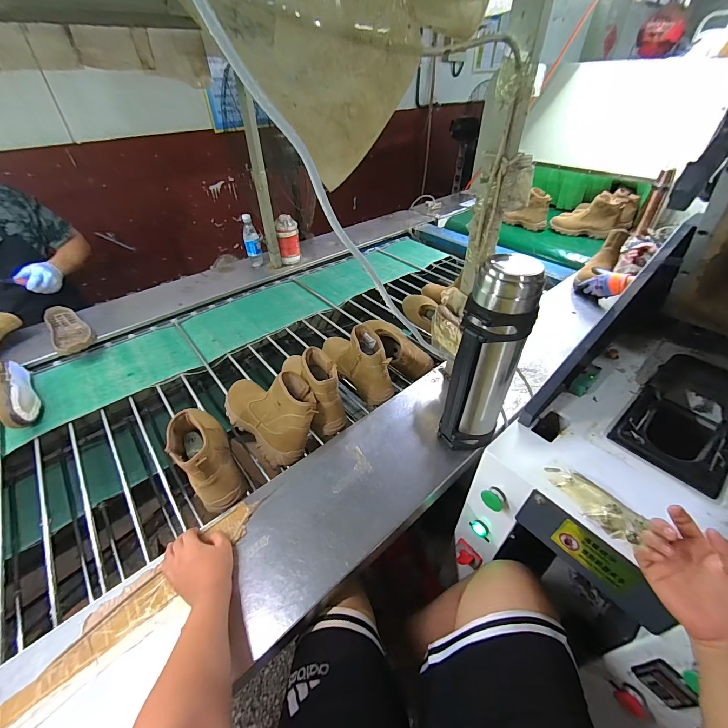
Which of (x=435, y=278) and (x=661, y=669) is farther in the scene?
(x=435, y=278)

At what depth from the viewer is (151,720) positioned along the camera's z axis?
1.017 feet

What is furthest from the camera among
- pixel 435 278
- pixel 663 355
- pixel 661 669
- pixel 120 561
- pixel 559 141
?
pixel 559 141

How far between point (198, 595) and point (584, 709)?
0.555 m

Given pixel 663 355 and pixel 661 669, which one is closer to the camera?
pixel 661 669

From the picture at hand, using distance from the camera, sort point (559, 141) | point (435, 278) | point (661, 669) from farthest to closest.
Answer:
point (559, 141)
point (435, 278)
point (661, 669)

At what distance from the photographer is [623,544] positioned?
17.58 inches

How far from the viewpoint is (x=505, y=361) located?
597 millimetres

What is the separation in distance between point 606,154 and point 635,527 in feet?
6.305

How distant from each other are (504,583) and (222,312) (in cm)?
115.2

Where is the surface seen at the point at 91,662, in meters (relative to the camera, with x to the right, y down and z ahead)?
(-0.396, 0.434, 0.486)

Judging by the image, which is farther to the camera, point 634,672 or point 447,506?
point 447,506

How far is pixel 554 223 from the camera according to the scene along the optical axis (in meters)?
1.681

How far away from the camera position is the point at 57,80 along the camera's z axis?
68.26 inches

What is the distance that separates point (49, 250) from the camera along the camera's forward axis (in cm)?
122.6

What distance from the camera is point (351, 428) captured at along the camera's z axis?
0.786 metres

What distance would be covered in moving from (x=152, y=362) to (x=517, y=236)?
5.534 ft

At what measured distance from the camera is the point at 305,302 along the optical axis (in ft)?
4.199

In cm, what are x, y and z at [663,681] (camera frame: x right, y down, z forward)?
(41.7, 44.3, 46.5)

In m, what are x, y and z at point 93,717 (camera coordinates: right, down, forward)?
(-0.366, 0.479, 0.451)

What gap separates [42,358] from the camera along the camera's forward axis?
1.017 meters

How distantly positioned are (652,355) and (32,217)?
190.6 cm

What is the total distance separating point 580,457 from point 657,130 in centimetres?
181.1
